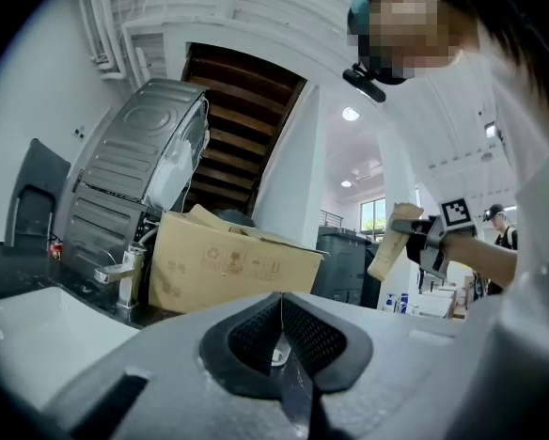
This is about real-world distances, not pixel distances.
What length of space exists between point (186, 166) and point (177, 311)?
2.819ft

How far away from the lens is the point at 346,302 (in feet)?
2.851

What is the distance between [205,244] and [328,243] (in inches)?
32.30

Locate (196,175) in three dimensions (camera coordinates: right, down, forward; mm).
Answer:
(-1159, -668, 1942)

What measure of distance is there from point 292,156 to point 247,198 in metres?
1.222

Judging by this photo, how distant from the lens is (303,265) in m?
0.441

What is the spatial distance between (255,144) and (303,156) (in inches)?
37.96

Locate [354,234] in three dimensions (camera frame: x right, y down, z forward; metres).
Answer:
(0.587, 0.106, 0.947)

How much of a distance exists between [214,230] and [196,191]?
215.4 centimetres

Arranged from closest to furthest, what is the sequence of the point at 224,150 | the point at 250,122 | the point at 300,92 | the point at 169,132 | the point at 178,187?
the point at 169,132 < the point at 178,187 < the point at 300,92 < the point at 250,122 < the point at 224,150

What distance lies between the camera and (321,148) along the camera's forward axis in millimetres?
888

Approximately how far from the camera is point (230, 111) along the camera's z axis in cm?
141.1

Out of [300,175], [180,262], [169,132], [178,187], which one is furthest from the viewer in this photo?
[300,175]

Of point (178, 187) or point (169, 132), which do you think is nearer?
point (169, 132)

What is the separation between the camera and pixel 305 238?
2.422ft

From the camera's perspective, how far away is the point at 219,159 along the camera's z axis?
69.43 inches

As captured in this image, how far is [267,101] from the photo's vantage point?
1.337m

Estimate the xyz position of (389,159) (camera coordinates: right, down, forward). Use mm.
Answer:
(1161, -626, 1133)

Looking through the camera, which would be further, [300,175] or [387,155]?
[387,155]

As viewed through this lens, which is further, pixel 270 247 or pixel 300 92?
pixel 300 92

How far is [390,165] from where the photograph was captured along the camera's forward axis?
1117 millimetres

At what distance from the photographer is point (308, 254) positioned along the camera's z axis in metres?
0.447

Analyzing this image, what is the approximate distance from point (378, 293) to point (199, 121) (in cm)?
207.2
